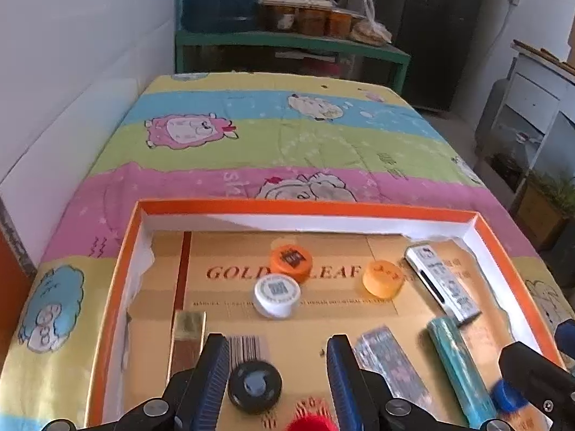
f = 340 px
Operator: Someone wants to drag the blue cap near 509,400 to the orange-rimmed shallow box near 187,255. Do they drag it right or left in the picture?
1: right 2: left
Robot: 2: left
Operator: Considering only the image's vertical axis, to reach the blue cap near 509,400, which way does the orange-rimmed shallow box near 187,255 need to move?
1: down 2: up
Robot: 1: down
Operator: Given a 6 cm finger opening, is the white cap near 275,292 narrow enough?
1: No 2: Yes
Robot: 2: Yes
Operator: To reach the white cap near 275,292, which way would the orange-rimmed shallow box near 187,255 need to slide across the image, right or left?
1: left 2: right
Robot: 2: right
